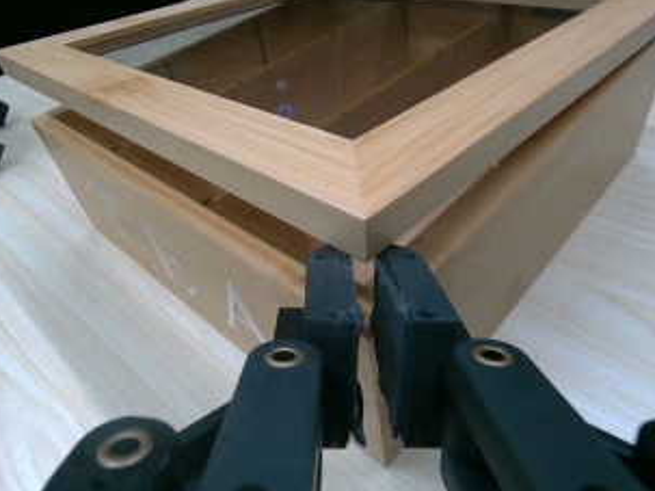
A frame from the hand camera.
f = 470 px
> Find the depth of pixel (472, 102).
Roughly 0.130 meters.
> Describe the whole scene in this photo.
A black two-fingered gripper is at the front corner of a wooden box with a clear panel framed in its lid. The lid is slightly raised, and the box has dividers inside and pale lettering on one side. It rests on a light surface with a wood-grain pattern.
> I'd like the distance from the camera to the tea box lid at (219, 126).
That's 0.136 meters.
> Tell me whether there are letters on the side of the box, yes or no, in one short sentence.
Yes, there are pale letters on the side of the box.
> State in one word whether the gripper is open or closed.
Closed
